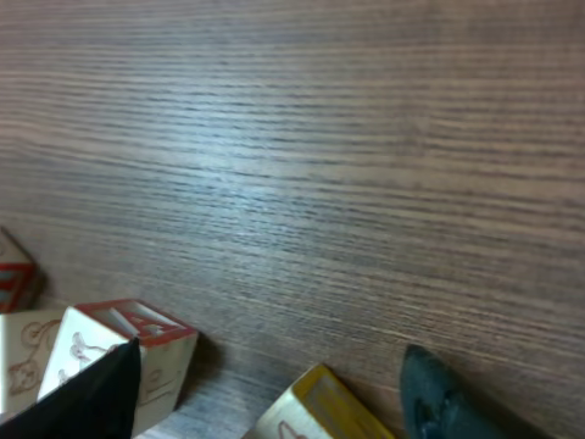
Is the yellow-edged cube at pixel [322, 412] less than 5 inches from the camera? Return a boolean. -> true
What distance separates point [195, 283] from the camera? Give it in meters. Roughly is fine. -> Looks like 0.13 meters.
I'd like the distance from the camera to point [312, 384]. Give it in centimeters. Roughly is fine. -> The camera is 10 centimeters from point [312, 384].
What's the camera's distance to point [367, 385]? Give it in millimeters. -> The camera is 111 millimeters from point [367, 385].
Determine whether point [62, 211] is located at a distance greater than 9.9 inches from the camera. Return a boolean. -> false
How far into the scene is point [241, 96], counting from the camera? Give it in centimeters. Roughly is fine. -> 13 centimeters.
